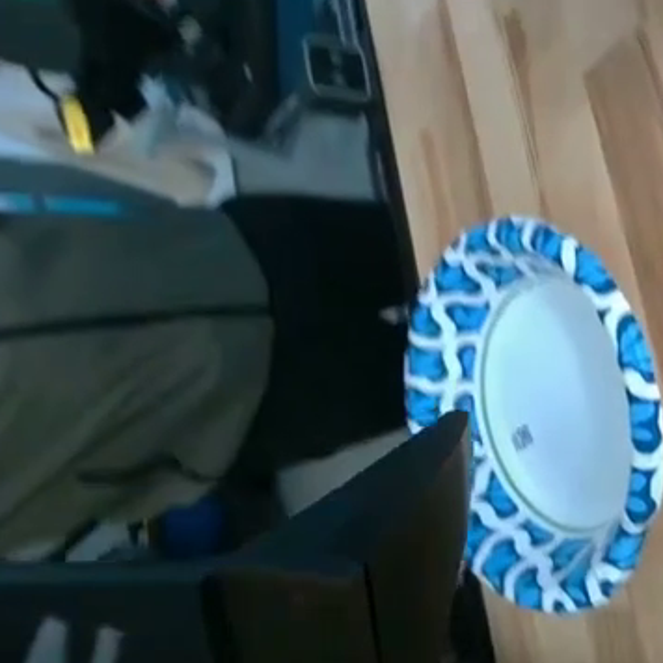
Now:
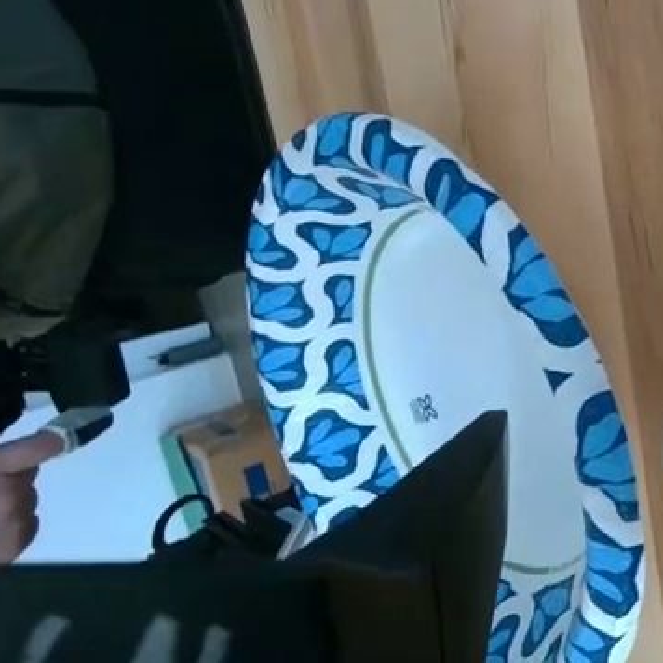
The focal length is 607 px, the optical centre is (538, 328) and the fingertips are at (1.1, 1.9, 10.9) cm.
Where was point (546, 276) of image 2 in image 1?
[595, 264]
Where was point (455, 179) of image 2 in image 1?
[545, 232]
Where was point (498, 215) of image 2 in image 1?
[568, 242]
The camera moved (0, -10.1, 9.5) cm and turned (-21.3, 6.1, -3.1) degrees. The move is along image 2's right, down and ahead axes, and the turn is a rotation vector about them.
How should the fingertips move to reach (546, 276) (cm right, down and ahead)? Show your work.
Match in image 1: (595, 264)
Lens distortion: small
With the camera's turn undone = (595, 264) rotated by (21.3, -6.1, 3.1) degrees = (543, 17)
Disparity in y = 17 - 276 = -259 px
Pixels from centre = 17 - 328 = -311 px
Depth = (focal length · move down - pixels from centre · move ahead) / disparity = (607 · (-10.1) - (-311) · 9.5) / (-259) = (-6130.7 - (-2954.5)) / (-259) = -3176.2 / (-259) = 12.3 cm
Right of the camera = (x - centre x) · depth / focal length = (546 - 538) · 12.3 / 607 = 0.2 cm
Down from the camera = (y - centre y) · depth / focal length = (276 - 328) · 12.3 / 607 = -1.1 cm
Offset = (right, down, depth) - fingertips = (0.2, -1.1, 12.3) - (1.1, 1.9, 10.9) = (-0.9, -3.0, 1.4) cm
Is that point where the fingertips would close? no
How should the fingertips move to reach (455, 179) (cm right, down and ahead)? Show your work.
Match in image 1: (545, 232)
Lens distortion: small
With the camera's turn undone = (545, 232) rotated by (21.3, -6.1, 3.1) degrees = (489, -29)
Disparity in y = -29 - 179 = -208 px
Pixels from centre = -29 - 328 = -357 px
Depth = (focal length · move down - pixels from centre · move ahead) / disparity = (607 · (-10.1) - (-357) · 9.5) / (-208) = (-6130.7 - (-3391.5)) / (-208) = -2739.2 / (-208) = 13.2 cm
Right of the camera = (x - centre x) · depth / focal length = (455 - 538) · 13.2 / 607 = -1.8 cm
Down from the camera = (y - centre y) · depth / focal length = (179 - 328) · 13.2 / 607 = -3.2 cm
Offset = (right, down, depth) - fingertips = (-1.8, -3.2, 13.2) - (1.1, 1.9, 10.9) = (-2.9, -5.1, 2.3) cm
Is that point where the fingertips would close? no
